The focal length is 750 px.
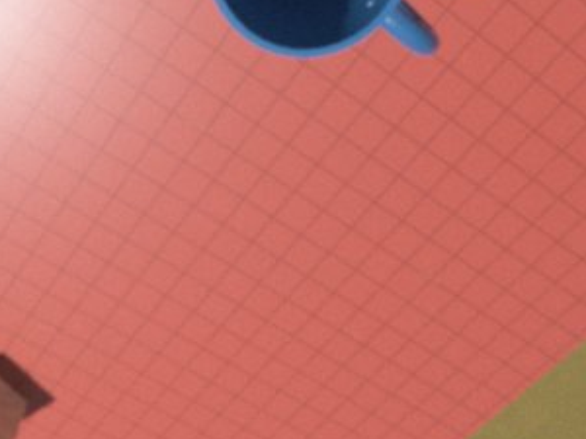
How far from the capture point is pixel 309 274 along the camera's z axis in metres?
0.436

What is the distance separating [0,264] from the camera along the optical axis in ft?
1.379

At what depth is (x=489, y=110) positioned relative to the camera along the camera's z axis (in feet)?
1.296

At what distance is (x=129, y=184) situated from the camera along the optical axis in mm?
401

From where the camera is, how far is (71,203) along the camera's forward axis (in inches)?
15.92
